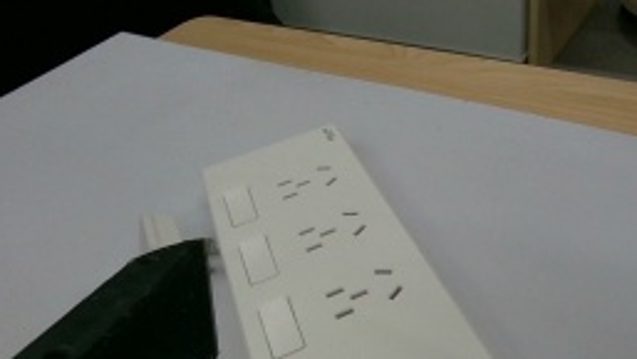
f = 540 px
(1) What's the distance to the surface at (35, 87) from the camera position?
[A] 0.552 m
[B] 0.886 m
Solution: A
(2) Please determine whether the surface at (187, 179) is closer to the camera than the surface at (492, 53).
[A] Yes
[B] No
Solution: A
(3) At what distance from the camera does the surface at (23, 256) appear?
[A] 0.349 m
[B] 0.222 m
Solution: A
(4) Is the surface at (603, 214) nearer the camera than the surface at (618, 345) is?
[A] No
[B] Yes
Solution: A
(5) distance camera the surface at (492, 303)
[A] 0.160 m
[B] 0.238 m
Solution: B
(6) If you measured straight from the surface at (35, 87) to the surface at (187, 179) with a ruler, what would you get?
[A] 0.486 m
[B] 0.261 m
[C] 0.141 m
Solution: B
